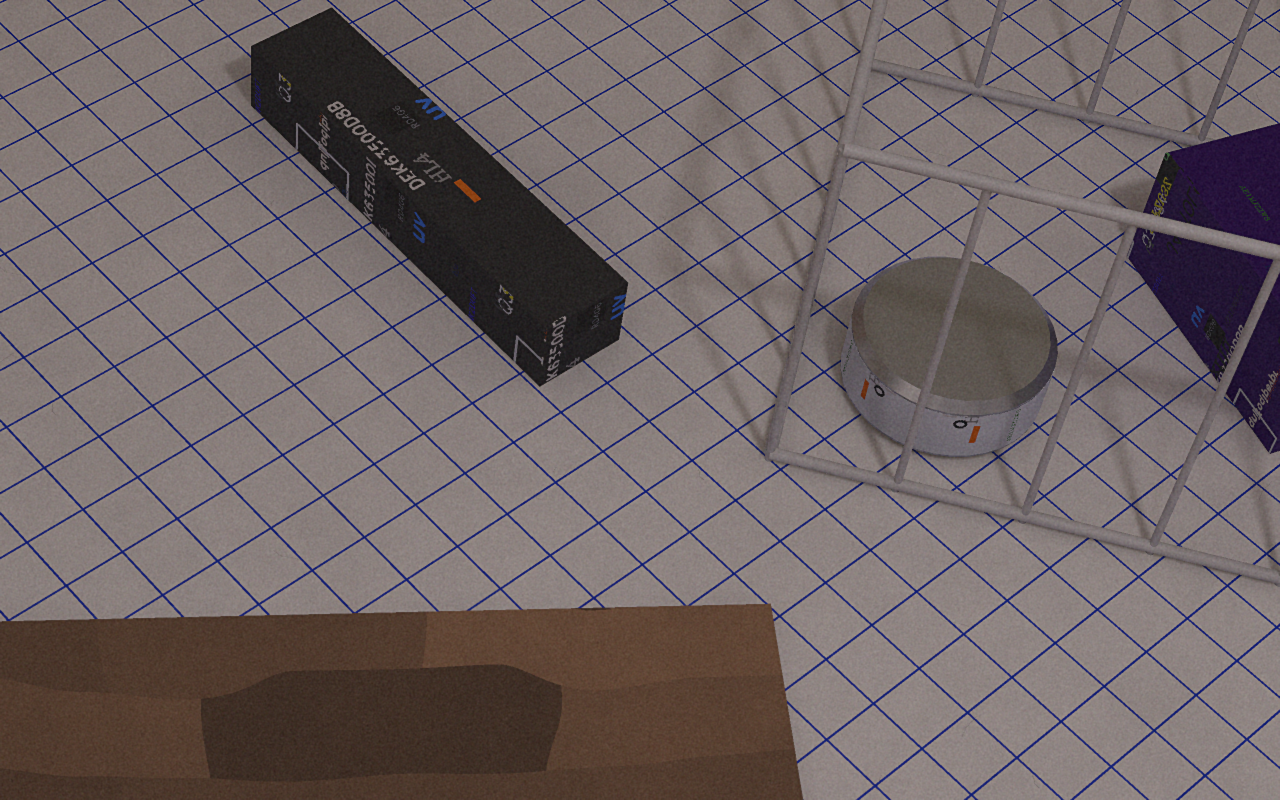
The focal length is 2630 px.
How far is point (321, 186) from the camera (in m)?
1.125
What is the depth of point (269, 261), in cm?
109.5
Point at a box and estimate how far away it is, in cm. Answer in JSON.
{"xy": [438, 196], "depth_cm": 107.8}
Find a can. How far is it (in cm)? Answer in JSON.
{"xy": [975, 362], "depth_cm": 105.6}
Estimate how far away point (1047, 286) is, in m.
1.136
